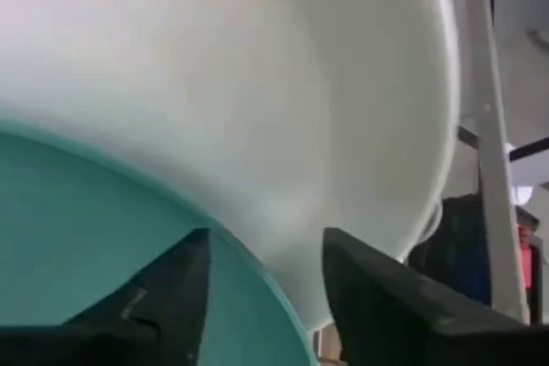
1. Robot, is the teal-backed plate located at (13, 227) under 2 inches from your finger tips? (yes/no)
No
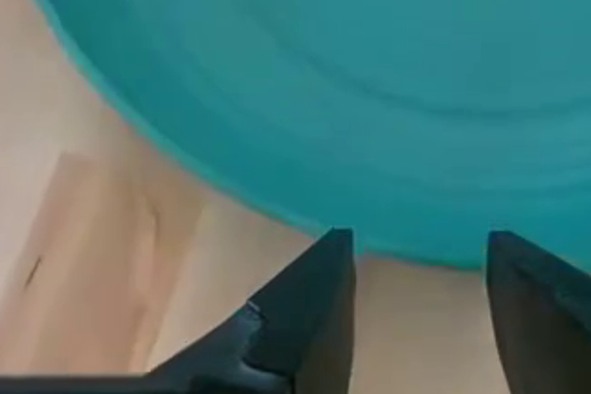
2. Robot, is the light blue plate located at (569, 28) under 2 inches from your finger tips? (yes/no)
No
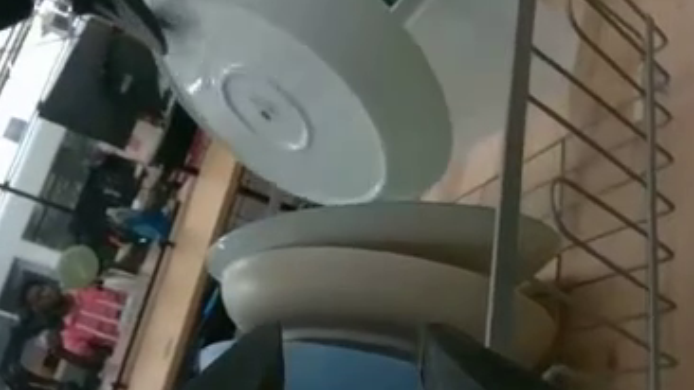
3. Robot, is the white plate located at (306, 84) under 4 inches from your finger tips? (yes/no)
No
